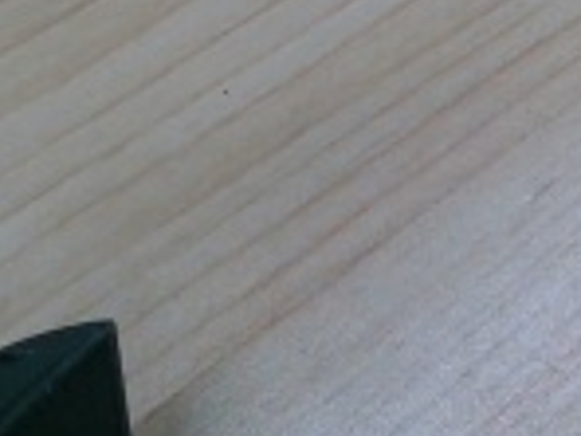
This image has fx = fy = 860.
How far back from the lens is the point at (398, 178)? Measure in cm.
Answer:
12.9 centimetres.
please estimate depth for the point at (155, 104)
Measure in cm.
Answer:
14.6 centimetres.
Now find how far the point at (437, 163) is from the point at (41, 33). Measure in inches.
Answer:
2.9 inches.
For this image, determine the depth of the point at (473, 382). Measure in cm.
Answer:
11.0 centimetres.
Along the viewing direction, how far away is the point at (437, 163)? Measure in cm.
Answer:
13.1 centimetres.
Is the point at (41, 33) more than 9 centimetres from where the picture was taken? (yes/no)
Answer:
Yes.
